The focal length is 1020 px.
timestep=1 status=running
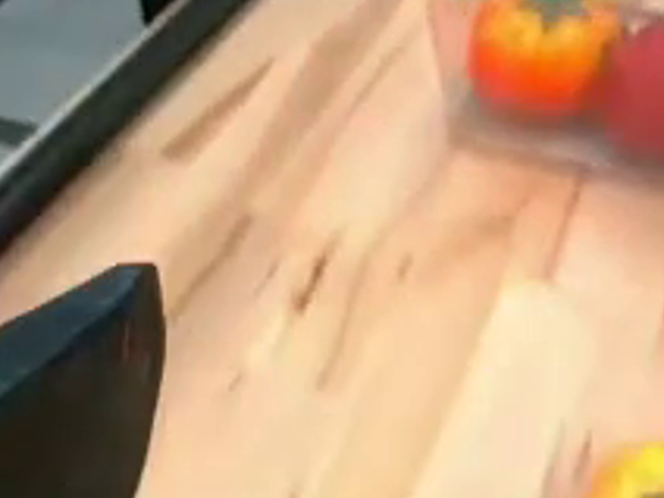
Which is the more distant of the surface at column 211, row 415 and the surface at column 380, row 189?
The surface at column 380, row 189.
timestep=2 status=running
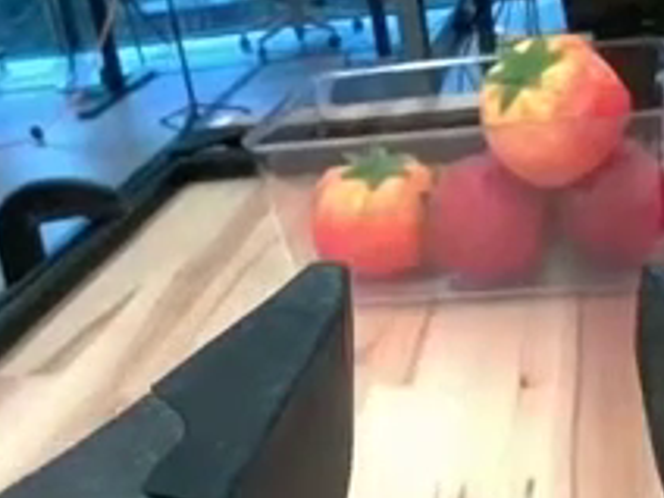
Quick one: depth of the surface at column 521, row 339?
50.5 centimeters.
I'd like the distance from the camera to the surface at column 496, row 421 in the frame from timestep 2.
44.3 centimeters.
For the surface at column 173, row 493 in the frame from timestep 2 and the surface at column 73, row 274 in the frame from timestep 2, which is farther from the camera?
The surface at column 73, row 274 in the frame from timestep 2.
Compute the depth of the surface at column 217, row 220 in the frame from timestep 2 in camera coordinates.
73.7 centimeters.
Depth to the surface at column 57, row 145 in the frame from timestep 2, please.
427.7 centimeters.
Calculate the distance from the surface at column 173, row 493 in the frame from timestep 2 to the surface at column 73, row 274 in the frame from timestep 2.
63.0 centimeters.
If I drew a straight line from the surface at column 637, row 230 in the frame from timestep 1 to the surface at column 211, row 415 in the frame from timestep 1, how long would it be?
21.0 centimeters.
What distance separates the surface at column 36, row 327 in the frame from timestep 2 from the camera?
62.5 centimeters.
